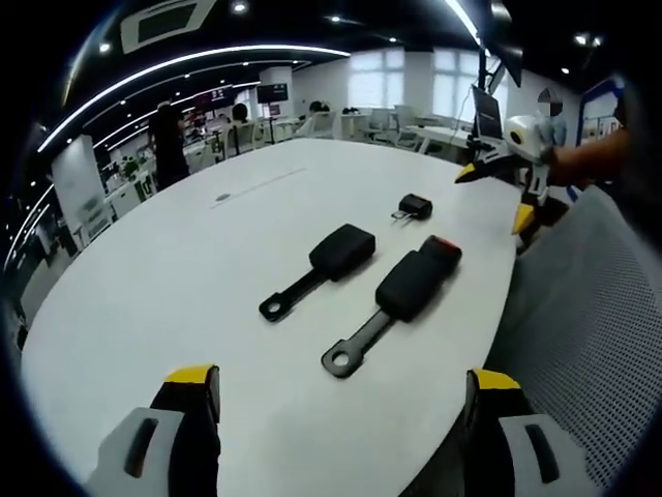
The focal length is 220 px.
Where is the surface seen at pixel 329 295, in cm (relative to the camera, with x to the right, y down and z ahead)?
(-1.2, 3.5, 23.9)

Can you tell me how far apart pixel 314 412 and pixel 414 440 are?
8.4cm

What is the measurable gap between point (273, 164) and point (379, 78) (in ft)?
14.529

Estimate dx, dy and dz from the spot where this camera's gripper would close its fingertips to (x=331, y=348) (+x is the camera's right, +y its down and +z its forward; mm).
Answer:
(-11, 18, 73)

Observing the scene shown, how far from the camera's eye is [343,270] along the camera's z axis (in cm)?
25.5

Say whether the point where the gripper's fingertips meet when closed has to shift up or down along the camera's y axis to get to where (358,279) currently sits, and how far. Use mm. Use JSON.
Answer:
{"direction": "up", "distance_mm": 40}

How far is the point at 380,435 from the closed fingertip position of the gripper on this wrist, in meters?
0.082

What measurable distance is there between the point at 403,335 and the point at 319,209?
0.263 meters

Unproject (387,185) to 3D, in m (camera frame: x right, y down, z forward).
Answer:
(0.103, -0.169, 0.453)

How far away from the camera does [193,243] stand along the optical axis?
1.061 feet

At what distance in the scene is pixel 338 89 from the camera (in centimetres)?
379.3

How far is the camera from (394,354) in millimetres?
185

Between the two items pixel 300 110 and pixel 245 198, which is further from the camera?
pixel 300 110

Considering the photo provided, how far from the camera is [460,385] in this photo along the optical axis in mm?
154

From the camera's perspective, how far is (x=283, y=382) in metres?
0.167

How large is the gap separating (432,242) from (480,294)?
0.089 meters

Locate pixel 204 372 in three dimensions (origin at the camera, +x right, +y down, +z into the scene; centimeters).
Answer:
(-6.6, 5.3, 8.3)

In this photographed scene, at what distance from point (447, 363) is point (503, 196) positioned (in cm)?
51.8

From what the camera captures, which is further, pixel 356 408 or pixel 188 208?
pixel 188 208

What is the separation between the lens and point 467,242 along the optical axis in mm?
302

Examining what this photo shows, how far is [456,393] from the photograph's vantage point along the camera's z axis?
0.488 ft

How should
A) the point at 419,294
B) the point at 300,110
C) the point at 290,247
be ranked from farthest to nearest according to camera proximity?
1. the point at 300,110
2. the point at 290,247
3. the point at 419,294

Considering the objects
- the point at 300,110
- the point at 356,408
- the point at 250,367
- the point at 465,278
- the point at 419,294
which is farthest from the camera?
the point at 300,110

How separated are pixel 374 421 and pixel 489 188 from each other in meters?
0.608

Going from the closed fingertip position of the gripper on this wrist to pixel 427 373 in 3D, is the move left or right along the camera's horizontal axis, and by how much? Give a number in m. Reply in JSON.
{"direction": "right", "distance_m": 0.074}

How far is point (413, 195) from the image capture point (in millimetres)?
365

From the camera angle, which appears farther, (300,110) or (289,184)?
(300,110)
